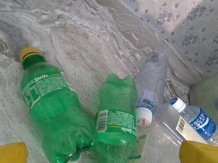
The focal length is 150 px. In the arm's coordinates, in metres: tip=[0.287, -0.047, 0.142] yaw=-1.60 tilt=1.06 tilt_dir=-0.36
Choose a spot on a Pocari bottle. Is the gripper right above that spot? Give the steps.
Pocari bottle: pixel (195, 120)
Going straight down, the gripper lands at: (64, 162)
Error right in the image ≈ 0.239 m
Error up in the image ≈ 0.083 m
Image right, in the arm's axes = (cos(yaw), sin(yaw)) = (cos(-1.60), sin(-1.60)) = (-0.029, -1.000)
Image up, in the arm's axes = (-sin(yaw), cos(yaw)) = (1.000, -0.029)
Move = error right * image right + error up * image up = 0.239 * (-0.029, -1.000) + 0.083 * (1.000, -0.029) = (0.076, -0.241) m
Target = tip + move = (0.287, -0.047) + (0.076, -0.241) = (0.363, -0.288) m
Length of the move = sqrt(0.076^2 + (-0.241)^2) = 0.253 m
Lined up (within 0.02 m)? 0.253 >= 0.02, so no
